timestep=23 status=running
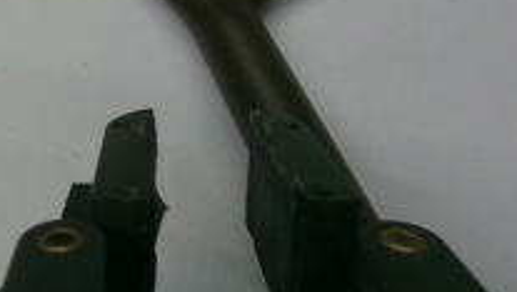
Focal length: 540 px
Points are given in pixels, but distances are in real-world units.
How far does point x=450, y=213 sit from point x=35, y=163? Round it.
roughly 0.10 meters
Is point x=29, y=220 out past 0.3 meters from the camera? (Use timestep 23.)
No.
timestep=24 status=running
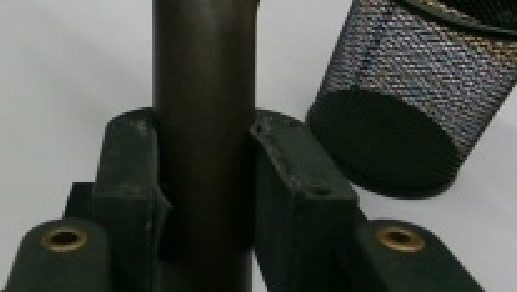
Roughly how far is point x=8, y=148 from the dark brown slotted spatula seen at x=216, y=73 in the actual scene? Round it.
The distance is about 0.20 meters.
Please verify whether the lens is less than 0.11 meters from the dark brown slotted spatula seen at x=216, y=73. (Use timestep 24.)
Yes.
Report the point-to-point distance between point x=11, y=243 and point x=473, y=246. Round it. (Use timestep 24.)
I get 0.21 meters.
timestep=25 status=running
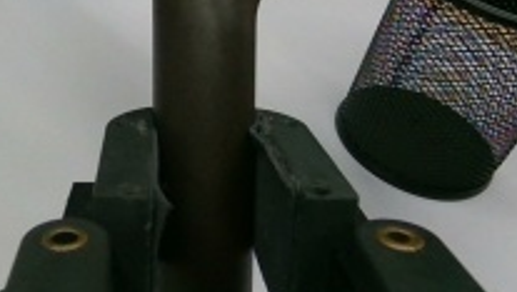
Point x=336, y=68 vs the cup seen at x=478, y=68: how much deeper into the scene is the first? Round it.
0.11 meters behind.
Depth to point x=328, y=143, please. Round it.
0.29 meters.
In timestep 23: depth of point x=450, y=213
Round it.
That's 0.14 meters.
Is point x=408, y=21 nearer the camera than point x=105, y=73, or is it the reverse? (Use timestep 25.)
Point x=408, y=21 is closer to the camera.
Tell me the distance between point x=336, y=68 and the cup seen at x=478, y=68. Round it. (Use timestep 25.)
Around 0.12 meters, point to point.
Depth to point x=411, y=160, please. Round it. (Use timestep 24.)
The camera is 0.27 meters from point x=411, y=160.
